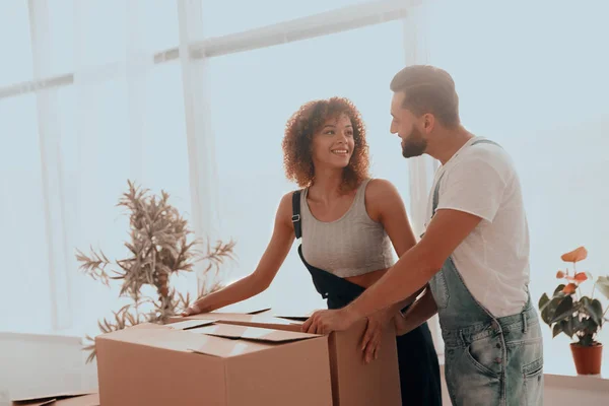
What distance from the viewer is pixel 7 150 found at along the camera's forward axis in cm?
431

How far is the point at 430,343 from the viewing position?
1.76 m

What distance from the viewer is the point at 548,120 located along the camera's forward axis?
2416 millimetres

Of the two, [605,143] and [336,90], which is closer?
[605,143]

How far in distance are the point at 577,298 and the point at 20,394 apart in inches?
132

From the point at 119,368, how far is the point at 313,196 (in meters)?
0.80

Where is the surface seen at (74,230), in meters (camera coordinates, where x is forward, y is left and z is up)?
(3.82, 1.34, -0.16)

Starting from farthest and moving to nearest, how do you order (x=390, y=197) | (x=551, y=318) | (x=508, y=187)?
(x=551, y=318) → (x=390, y=197) → (x=508, y=187)

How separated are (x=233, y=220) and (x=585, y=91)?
1.71 metres

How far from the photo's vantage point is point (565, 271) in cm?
243

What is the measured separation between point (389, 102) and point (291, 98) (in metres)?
0.52

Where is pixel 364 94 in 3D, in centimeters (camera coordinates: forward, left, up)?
(277, -25, 46)

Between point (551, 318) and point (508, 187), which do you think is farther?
point (551, 318)

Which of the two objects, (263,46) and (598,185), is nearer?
(598,185)

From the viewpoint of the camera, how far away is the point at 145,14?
3.44 metres

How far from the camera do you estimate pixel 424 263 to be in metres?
1.39

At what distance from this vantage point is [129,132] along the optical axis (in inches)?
139

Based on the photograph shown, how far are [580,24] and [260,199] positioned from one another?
1.59 m

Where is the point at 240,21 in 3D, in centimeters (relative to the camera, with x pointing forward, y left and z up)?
(321, 31, 88)

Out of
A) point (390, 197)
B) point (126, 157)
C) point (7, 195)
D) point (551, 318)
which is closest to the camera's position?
point (390, 197)

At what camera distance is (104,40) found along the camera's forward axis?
11.9 feet

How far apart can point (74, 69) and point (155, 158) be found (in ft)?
2.44

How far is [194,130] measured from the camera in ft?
10.9
